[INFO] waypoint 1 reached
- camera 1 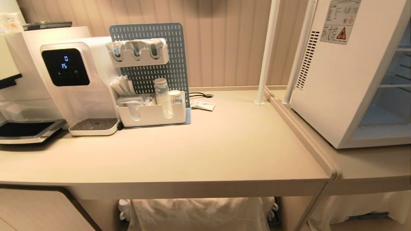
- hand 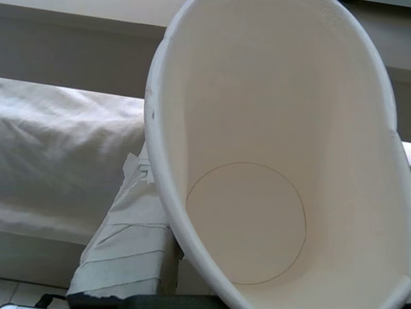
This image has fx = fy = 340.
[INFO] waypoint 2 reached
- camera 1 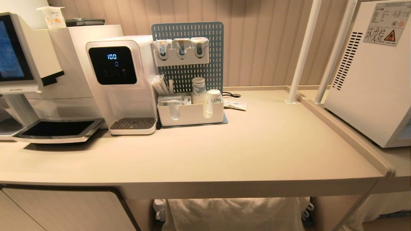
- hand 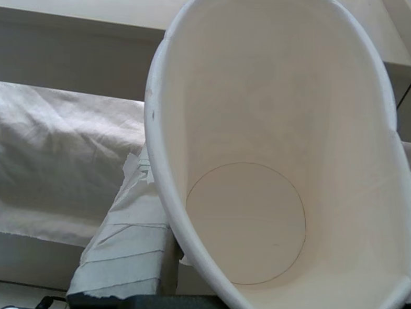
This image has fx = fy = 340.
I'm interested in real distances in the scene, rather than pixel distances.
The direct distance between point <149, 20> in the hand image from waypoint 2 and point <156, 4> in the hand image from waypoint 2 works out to 3.6 cm.
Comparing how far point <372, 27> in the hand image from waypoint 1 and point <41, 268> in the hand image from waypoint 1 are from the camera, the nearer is point <372, 27> in the hand image from waypoint 1.
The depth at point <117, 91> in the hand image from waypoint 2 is 40.8 cm.
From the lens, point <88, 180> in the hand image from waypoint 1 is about 69.9 cm away.
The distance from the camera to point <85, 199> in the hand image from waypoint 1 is 72.1 cm.
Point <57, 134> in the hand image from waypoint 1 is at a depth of 67.4 cm.
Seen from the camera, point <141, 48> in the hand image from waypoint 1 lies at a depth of 36.0 cm.
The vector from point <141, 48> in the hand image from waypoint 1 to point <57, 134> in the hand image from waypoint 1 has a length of 38.9 cm.
